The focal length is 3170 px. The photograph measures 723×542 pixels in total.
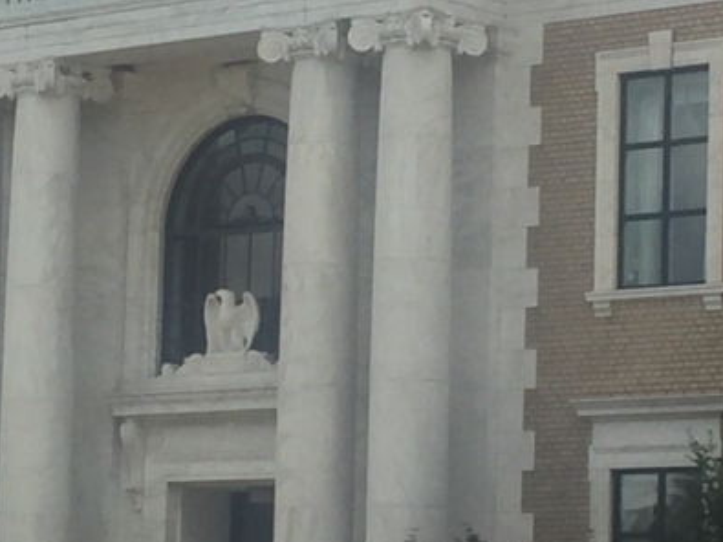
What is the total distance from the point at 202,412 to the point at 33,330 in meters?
1.97

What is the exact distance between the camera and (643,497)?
1193 inches

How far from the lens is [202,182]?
34429 millimetres

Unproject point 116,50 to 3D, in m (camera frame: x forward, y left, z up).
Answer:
(33.06, 2.56, 2.30)

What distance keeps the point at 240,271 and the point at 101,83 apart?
2.51m

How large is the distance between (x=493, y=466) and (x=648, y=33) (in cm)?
446

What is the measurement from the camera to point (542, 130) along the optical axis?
3114 cm

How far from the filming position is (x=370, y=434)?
1198 inches

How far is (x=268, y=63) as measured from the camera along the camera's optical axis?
32.8 meters

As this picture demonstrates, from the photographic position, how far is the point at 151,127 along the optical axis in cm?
3443

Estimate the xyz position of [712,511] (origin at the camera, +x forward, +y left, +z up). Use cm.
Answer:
(2797, -309, -212)

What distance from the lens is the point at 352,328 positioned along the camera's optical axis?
31.3 metres

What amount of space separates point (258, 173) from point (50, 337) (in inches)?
115

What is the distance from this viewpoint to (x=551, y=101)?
102ft

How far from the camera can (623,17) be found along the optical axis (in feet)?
101

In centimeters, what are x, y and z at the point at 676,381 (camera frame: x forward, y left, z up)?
(3006, -298, -105)

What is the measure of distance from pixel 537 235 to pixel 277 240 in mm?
3693

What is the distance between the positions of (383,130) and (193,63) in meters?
3.87
